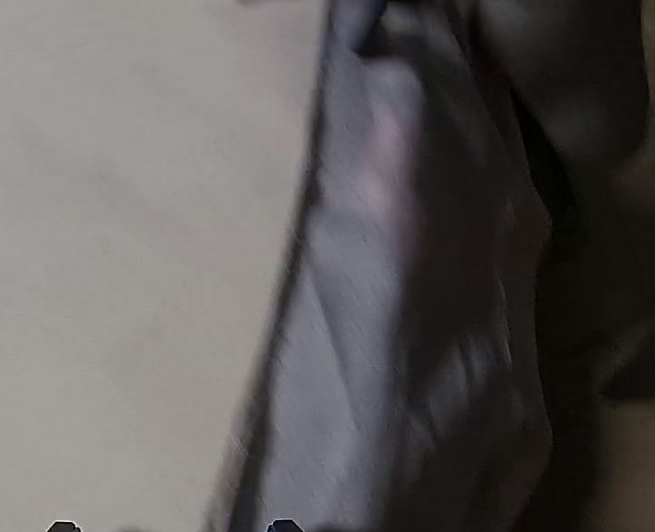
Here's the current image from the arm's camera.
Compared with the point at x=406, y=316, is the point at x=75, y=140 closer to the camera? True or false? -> false
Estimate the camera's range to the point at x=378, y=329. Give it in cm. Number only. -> 18.3
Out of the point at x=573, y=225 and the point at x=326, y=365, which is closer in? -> point at x=326, y=365
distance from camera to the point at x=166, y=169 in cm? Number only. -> 20.7
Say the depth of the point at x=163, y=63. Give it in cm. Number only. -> 22.8
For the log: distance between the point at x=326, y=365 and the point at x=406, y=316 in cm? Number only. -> 2.9
